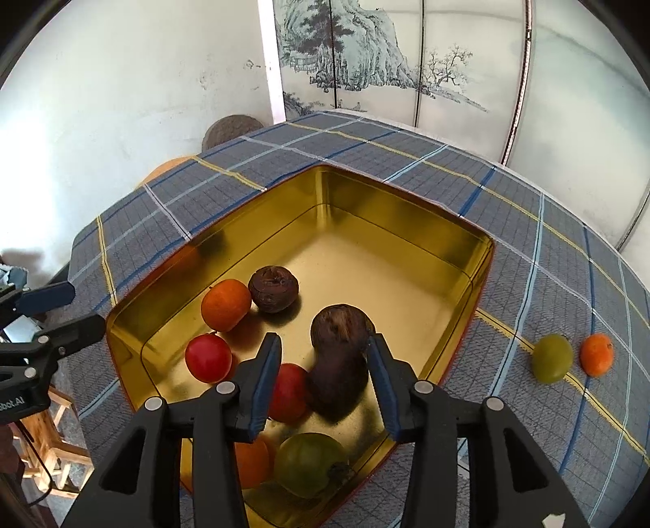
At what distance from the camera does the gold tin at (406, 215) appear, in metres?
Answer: 0.20 m.
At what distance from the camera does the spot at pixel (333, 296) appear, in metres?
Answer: 0.19 m.
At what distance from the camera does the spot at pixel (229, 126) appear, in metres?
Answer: 1.27 m.
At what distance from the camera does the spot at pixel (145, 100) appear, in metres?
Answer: 0.88 m.
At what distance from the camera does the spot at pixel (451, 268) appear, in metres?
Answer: 0.19 m.
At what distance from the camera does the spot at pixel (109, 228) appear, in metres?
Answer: 0.28 m.
